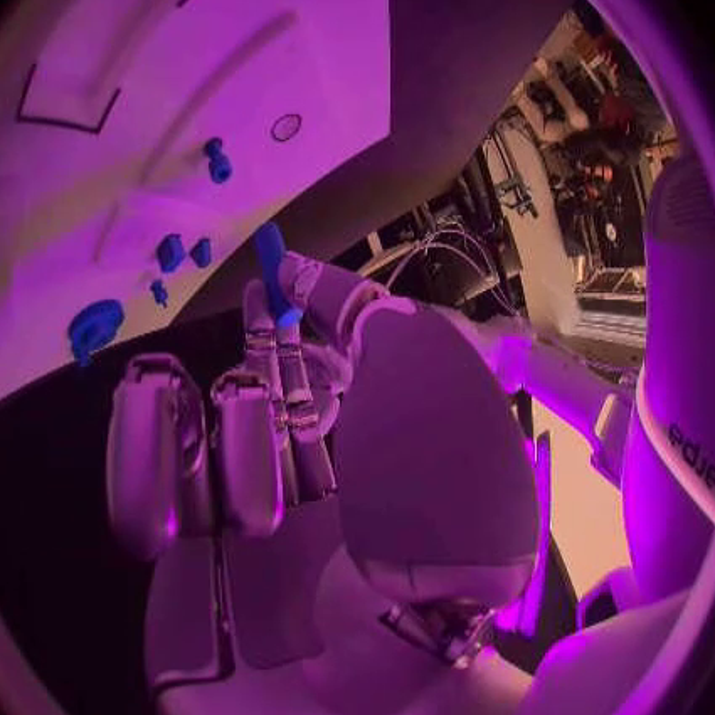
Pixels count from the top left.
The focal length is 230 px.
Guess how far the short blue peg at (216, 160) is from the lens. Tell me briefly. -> Its depth is about 9.7 centimeters.
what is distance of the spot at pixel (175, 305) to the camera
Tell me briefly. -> It's roughly 25.6 centimeters from the lens.
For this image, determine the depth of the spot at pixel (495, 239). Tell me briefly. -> The camera is 50.2 centimeters from the spot at pixel (495, 239).
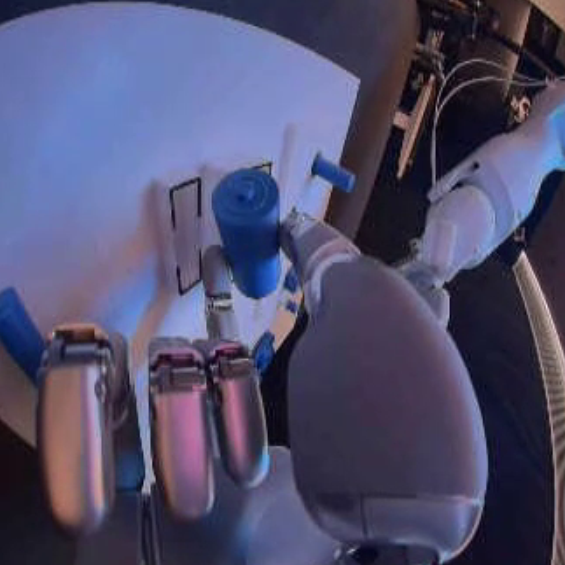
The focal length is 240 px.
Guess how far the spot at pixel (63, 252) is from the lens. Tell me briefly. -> Its depth is about 7.3 centimeters.
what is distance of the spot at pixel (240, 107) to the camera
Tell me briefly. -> It's roughly 13.0 centimeters from the lens.
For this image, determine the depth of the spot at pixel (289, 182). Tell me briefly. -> The camera is 21.3 centimeters from the spot at pixel (289, 182).
